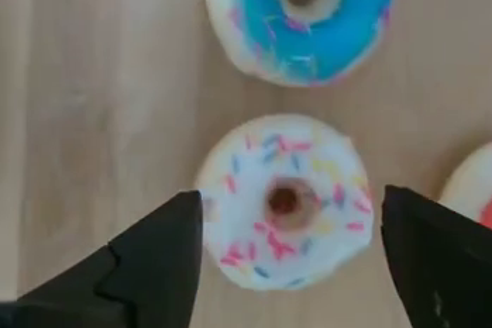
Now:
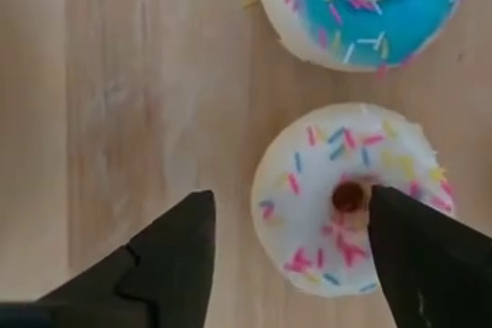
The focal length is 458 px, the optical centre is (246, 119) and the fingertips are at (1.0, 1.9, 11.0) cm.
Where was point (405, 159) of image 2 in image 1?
[332, 165]
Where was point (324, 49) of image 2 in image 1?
[262, 64]
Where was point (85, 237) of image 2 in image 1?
[37, 230]
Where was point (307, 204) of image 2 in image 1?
[243, 203]
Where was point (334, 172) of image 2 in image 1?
[268, 174]
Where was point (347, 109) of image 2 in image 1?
[280, 118]
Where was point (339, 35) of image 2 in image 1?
[274, 51]
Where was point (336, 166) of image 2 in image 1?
[269, 169]
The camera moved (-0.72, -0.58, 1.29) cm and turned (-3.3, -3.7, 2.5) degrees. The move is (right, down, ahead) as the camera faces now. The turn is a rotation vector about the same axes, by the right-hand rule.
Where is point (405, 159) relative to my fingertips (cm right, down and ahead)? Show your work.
In image 1: (332, 165)
Lens distortion: small
With the camera's turn undone = (332, 165) rotated by (3.3, 3.7, -2.5) degrees = (364, 134)
Parallax in x = 364 - 405 = -41 px
Pixels from centre = 364 - 246 = 118 px
Depth = (focal length × move right - pixels from centre × move ahead) / parallax = (458 × (-0.72) - 118 × 1.29) / (-41) = (-329.76 - 152.22) / (-41) = -481.98 / (-41) = 11.8 cm
Right of the camera = (x - centre x) × depth / focal length = (405 - 246) × 11.8 / 458 = 4.1 cm
Down from the camera = (y - centre y) × depth / focal length = (159 - 119) × 11.8 / 458 = 1.0 cm
From the fingertips = (right, down, depth) - fingertips = (4.1, 1.0, 11.8) - (1.0, 1.9, 11.0) = (3.1, -0.9, 0.8) cm
If I closed now, would that point be between the fingertips? maybe
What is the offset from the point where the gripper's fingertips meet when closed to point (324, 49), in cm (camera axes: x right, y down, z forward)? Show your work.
In image 1: (262, 64)
Lens distortion: small
With the camera's turn undone = (262, 64) rotated by (3.3, 3.7, -2.5) degrees = (289, 35)
Parallax in x = 289 - 324 = -35 px
Pixels from centre = 289 - 246 = 43 px
Depth = (focal length × move right - pixels from centre × move ahead) / parallax = (458 × (-0.72) - 43 × 1.29) / (-35) = (-329.76 - 55.47) / (-35) = -385.23 / (-35) = 11.0 cm
Right of the camera = (x - centre x) × depth / focal length = (324 - 246) × 11.0 / 458 = 1.9 cm
Down from the camera = (y - centre y) × depth / focal length = (49 - 119) × 11.0 / 458 = -1.7 cm
From the fingertips = (right, down, depth) - fingertips = (1.9, -1.7, 11.0) - (1.0, 1.9, 11.0) = (0.9, -3.6, 0.0) cm
If I closed now, would that point be between the fingertips? no
